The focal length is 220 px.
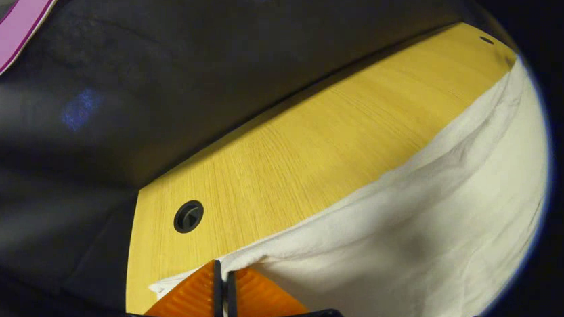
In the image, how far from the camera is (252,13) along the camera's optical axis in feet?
0.654

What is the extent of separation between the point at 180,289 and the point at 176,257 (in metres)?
0.168

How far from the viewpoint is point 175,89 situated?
0.769 ft

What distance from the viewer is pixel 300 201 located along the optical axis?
8.77 inches

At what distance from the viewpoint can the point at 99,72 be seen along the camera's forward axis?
0.165 m

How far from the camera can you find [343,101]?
0.296 m

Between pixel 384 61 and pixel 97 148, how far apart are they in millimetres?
495

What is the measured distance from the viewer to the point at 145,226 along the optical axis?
0.285 m

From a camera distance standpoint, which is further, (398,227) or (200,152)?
(200,152)

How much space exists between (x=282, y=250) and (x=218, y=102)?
0.225 meters

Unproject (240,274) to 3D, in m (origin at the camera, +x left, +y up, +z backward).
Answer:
(0.022, -0.082, -0.116)

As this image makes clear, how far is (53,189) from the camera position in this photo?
0.208m

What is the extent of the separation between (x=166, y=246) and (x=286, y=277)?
18.5 cm

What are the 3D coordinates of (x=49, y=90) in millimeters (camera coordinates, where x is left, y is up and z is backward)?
(270, 106, -134)

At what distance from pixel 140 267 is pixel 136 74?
1.001 feet

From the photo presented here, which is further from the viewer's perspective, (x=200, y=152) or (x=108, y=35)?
(x=200, y=152)

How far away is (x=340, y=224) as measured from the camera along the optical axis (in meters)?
0.165

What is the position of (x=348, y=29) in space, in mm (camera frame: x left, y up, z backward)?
(-114, 214, -260)

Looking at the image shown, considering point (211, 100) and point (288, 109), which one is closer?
point (211, 100)

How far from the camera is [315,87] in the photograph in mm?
340

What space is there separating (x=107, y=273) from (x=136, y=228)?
0.716ft
